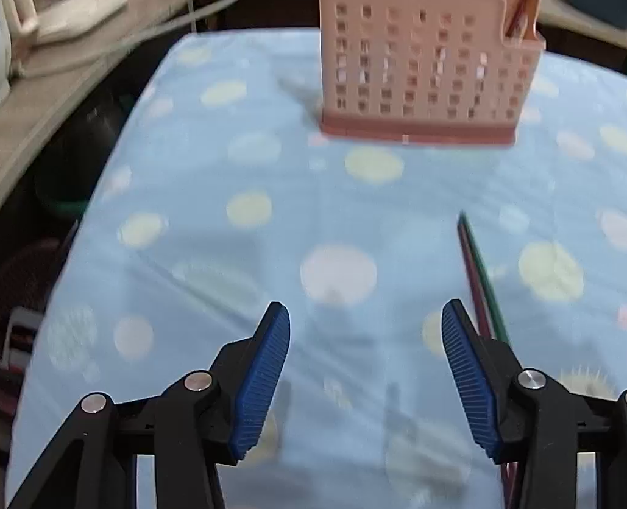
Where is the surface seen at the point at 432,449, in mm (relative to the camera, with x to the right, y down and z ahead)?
(60, 107, 175)

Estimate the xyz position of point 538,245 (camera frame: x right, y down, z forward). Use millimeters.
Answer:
(164, -3, 241)

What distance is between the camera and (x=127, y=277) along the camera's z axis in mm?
249

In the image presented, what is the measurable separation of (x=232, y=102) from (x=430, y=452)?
35.7 centimetres

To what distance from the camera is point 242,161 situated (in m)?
0.310

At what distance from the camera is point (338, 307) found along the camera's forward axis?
22.9 centimetres

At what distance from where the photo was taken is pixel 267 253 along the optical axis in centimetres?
25.5

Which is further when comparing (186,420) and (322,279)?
(322,279)

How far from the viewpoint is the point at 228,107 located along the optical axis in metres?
0.360

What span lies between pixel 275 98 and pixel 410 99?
0.489 ft

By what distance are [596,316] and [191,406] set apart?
255mm

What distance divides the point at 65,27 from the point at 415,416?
0.602 m

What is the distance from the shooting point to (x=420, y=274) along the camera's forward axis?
0.779 feet

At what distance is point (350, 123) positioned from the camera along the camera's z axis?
0.311 m

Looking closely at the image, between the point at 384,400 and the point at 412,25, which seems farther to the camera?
the point at 412,25

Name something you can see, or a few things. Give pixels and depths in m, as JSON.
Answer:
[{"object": "pink slotted utensil holder", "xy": [421, 74], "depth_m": 0.258}, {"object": "chopsticks", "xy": [476, 269], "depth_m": 0.236}]

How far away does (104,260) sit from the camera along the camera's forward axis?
0.259 m

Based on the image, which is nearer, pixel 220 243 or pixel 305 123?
pixel 220 243
